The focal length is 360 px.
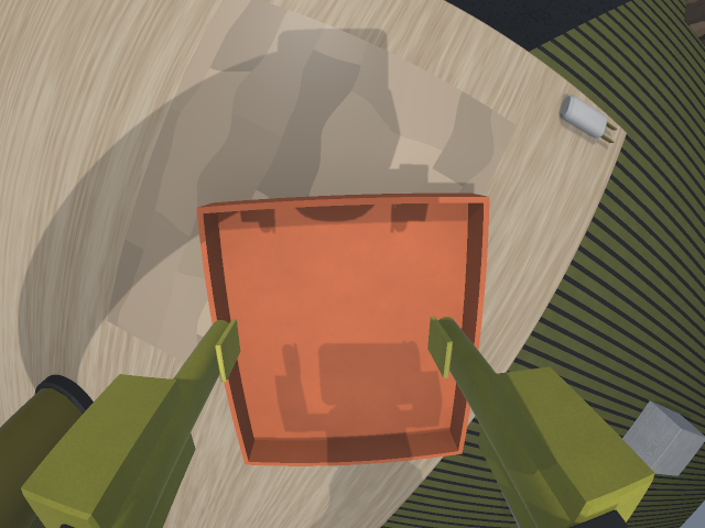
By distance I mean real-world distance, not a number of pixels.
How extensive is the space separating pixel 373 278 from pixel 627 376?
1648 millimetres

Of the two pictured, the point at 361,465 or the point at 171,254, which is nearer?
the point at 171,254

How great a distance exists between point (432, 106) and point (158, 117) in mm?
209

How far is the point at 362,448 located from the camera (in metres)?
0.302

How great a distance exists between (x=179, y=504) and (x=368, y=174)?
434 mm

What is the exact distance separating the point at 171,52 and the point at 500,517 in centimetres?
212.3

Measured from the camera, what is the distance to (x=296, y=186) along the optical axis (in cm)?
25.7

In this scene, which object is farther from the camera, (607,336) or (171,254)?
(607,336)

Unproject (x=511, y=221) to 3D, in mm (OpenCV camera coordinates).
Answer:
(127, -34, 271)

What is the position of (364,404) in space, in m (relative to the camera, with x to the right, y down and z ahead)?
(0.010, 0.124, 0.304)

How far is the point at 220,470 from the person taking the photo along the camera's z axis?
327 millimetres

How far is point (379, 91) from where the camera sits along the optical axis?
0.242m

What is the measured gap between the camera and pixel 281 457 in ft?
0.953

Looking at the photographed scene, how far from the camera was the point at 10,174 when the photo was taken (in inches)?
9.30

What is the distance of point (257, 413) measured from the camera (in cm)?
30.3

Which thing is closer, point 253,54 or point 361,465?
point 253,54

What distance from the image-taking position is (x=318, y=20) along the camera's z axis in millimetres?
225
